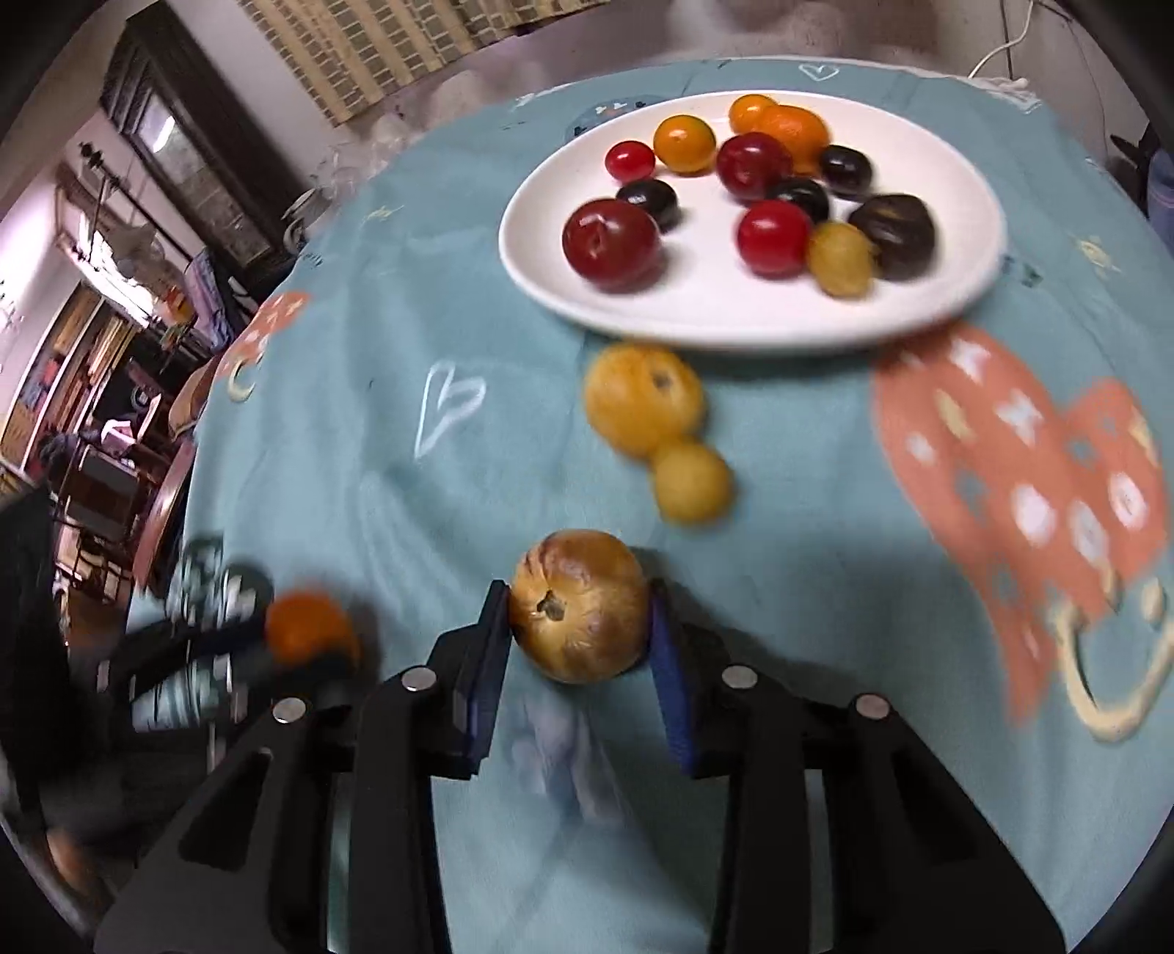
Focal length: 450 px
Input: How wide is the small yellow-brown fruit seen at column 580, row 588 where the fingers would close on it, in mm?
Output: I'd estimate 36 millimetres.
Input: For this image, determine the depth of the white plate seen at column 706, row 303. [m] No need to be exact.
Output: About 0.17 metres from the camera.
